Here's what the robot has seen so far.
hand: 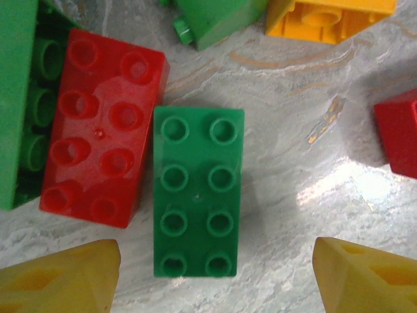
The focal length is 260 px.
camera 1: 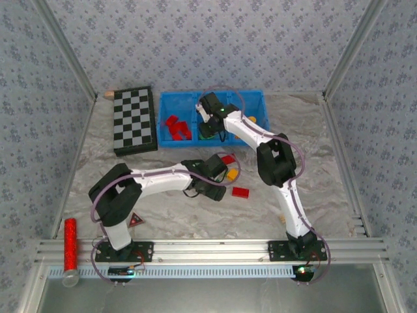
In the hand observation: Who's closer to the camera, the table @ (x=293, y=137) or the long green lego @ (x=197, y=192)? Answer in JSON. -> {"estimate": "long green lego"}
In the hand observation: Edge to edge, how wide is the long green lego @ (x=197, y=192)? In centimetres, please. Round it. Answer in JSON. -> {"estimate_cm": 3}
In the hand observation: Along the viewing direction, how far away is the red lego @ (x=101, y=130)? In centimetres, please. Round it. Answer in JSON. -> {"estimate_cm": 9}
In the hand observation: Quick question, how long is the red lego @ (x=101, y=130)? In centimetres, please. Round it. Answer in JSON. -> {"estimate_cm": 6}
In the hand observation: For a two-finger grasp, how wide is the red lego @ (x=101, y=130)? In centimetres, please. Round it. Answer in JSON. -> {"estimate_cm": 3}
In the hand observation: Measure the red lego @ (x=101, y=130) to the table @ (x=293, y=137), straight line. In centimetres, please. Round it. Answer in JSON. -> {"estimate_cm": 8}
